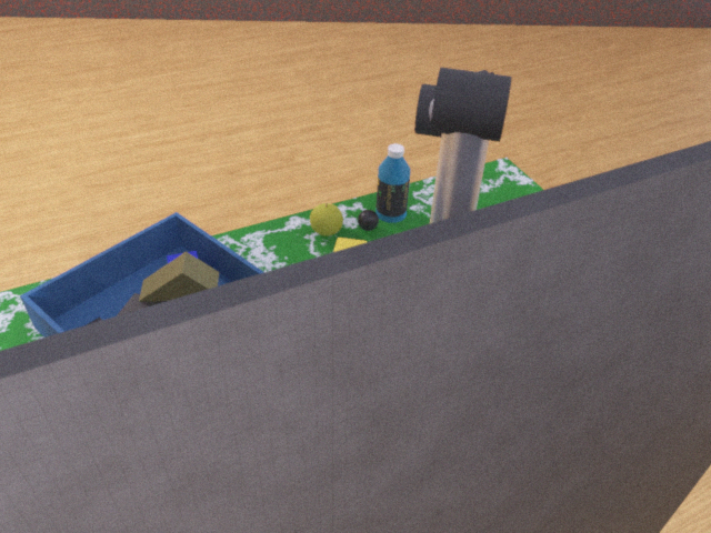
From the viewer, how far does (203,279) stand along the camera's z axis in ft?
3.34

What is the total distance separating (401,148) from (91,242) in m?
1.45

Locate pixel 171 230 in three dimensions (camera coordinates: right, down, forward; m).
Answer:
(-0.341, -0.067, 1.202)

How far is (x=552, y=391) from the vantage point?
65.4cm

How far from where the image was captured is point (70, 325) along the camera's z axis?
108.4cm

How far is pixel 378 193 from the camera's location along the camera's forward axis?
128.8cm

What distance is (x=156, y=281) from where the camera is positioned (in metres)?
1.03

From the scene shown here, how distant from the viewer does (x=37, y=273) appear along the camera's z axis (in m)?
2.14

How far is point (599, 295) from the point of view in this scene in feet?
1.86

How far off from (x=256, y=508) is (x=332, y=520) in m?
0.11

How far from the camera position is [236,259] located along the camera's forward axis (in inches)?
43.91

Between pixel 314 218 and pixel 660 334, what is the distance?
70.9 cm

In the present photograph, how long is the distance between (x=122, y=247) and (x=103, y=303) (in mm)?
103

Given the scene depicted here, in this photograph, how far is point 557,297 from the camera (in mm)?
535

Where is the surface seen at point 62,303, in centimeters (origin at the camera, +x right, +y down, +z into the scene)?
(-49.1, 6.2, 109.3)

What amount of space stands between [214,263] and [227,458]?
2.450ft

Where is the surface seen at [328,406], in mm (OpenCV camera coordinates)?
(-20, 106, 485)

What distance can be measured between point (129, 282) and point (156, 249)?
0.08 metres
